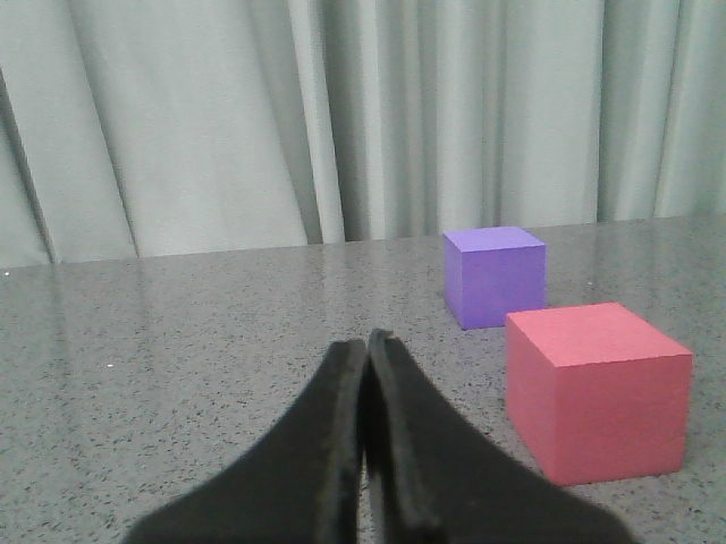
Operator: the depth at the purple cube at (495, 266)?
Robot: 39.5 centimeters.
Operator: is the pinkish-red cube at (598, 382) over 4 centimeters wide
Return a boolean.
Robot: True
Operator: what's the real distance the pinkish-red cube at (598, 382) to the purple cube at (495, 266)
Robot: Roughly 16.6 centimeters.
